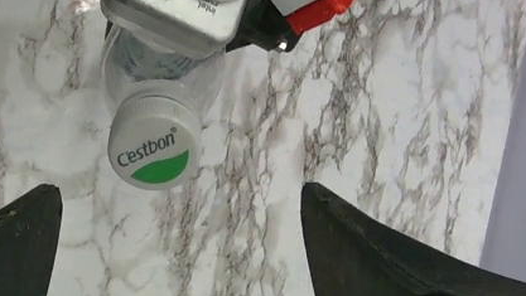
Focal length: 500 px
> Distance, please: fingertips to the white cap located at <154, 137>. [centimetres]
2.3 centimetres.
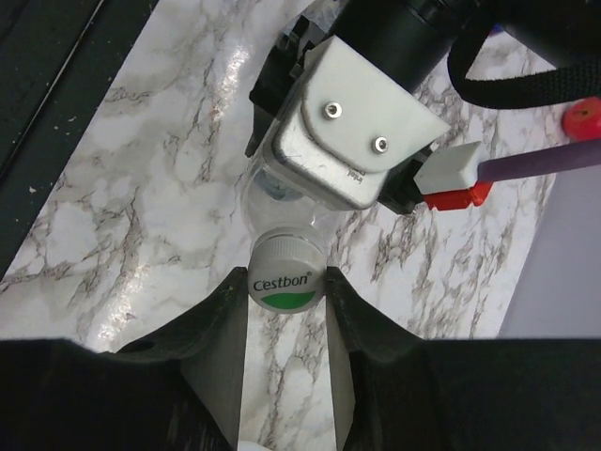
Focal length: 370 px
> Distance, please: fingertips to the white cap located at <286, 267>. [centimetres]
1.3 centimetres.
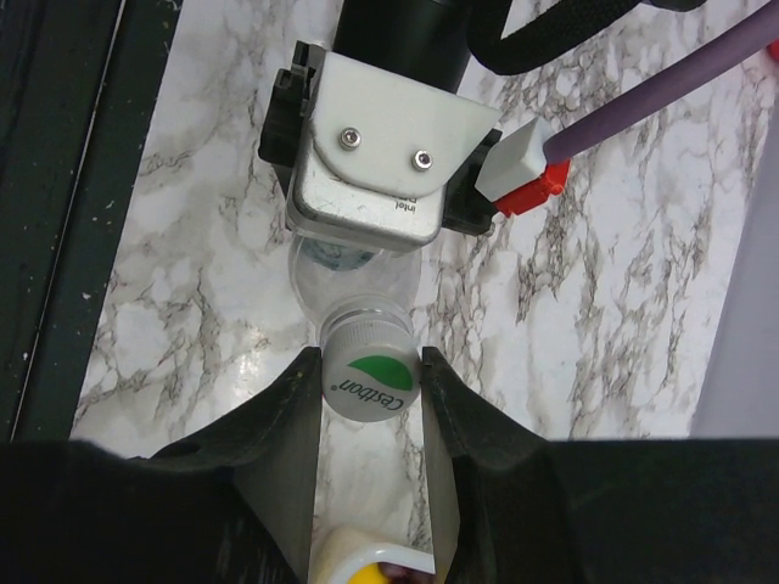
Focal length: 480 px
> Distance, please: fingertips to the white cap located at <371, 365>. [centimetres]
0.7 centimetres.
